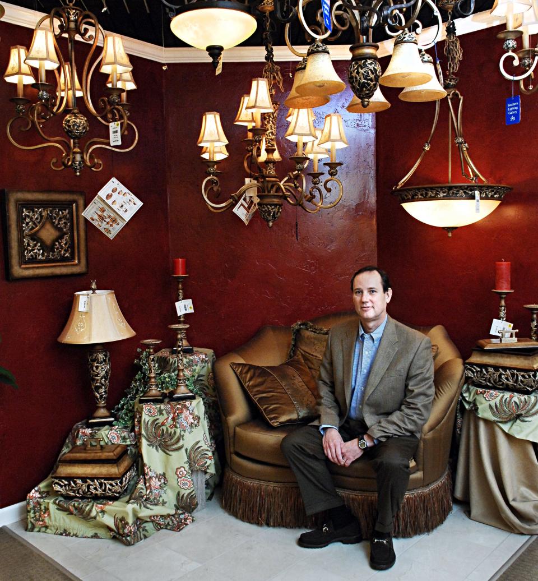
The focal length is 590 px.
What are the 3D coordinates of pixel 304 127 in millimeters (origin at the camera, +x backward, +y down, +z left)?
(-3012, -838, -180)

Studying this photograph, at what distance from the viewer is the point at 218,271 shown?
405 centimetres

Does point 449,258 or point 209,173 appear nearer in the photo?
point 209,173

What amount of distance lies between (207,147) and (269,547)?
2.17m

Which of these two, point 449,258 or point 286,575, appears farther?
point 449,258

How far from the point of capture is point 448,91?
3055 millimetres

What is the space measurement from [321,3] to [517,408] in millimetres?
2141

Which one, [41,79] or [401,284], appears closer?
[41,79]

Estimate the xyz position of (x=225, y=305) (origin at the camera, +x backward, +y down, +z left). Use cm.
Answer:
(-408, 10, 31)

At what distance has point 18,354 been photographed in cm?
322

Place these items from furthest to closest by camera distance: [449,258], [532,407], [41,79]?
[449,258]
[532,407]
[41,79]

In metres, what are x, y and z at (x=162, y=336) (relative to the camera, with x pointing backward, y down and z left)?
(-4.02, 0.31, 0.73)

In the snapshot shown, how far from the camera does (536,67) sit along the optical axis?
10.3 feet

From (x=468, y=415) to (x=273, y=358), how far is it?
1245 millimetres

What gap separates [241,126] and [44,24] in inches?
52.6

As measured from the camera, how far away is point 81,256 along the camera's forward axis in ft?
11.4

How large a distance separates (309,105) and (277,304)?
208cm

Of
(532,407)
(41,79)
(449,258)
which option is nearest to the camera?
(41,79)

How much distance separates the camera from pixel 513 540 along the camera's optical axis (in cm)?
282

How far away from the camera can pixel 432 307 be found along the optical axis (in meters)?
3.84

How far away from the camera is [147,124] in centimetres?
386

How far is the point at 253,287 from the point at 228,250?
0.31m

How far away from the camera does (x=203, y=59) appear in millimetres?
3885
